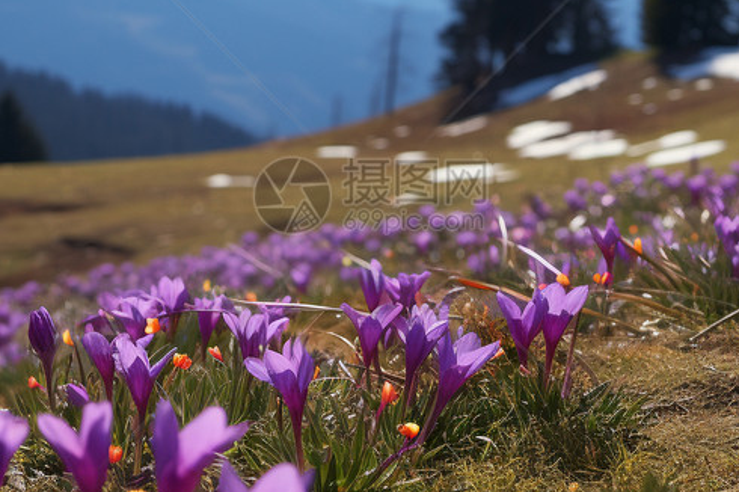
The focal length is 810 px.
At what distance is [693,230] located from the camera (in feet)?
16.0

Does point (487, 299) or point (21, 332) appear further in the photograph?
point (21, 332)

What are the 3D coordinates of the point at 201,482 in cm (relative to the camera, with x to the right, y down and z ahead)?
(-47, 66, 232)

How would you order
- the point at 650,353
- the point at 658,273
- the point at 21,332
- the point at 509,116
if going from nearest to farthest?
the point at 650,353 < the point at 658,273 < the point at 21,332 < the point at 509,116

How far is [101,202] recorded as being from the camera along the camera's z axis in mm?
29837

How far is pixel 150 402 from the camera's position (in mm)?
2643

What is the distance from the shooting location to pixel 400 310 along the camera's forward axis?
2408mm

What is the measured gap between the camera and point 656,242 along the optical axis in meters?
4.20

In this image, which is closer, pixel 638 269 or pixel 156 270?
pixel 638 269

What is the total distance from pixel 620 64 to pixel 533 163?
28.1 meters

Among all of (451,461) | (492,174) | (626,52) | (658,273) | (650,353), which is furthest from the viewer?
(626,52)

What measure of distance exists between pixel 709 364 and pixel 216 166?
1530 inches

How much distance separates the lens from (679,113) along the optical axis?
3738cm

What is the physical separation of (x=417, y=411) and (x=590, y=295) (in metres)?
1.34

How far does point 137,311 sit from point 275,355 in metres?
0.86

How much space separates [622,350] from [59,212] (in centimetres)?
2795

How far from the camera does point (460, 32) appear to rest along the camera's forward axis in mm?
61497

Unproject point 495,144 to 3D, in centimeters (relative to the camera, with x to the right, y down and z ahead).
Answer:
(625, -507, 3988)

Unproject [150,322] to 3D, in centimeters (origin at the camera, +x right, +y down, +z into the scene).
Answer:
(-68, 23, 253)

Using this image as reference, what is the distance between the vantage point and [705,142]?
2610 cm

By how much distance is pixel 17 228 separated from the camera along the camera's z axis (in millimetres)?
25082

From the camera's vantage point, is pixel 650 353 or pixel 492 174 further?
pixel 492 174

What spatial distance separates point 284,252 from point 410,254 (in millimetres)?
1838
